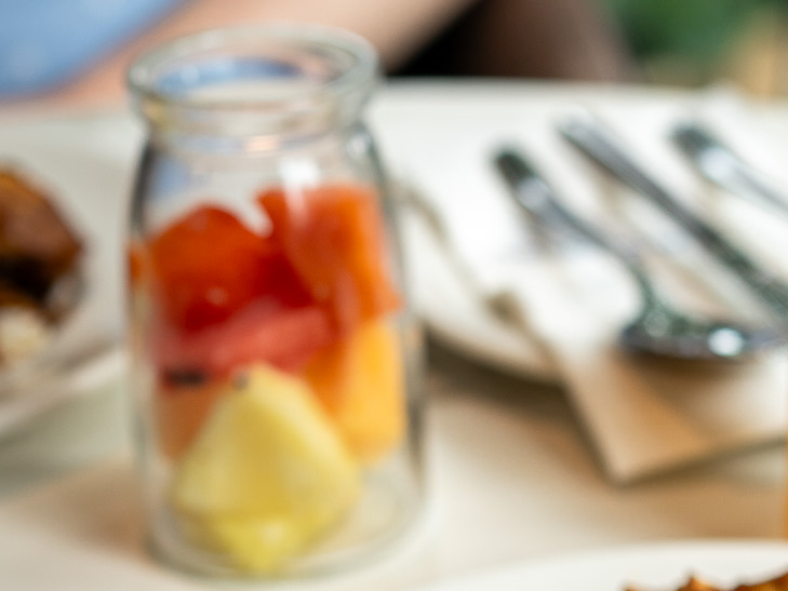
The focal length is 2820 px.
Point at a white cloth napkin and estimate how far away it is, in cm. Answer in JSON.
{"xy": [589, 285], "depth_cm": 79.1}
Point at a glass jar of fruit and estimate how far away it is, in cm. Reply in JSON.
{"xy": [266, 306], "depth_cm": 68.2}
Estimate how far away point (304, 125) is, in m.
0.68
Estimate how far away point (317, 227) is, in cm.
68.5
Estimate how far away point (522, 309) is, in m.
0.78
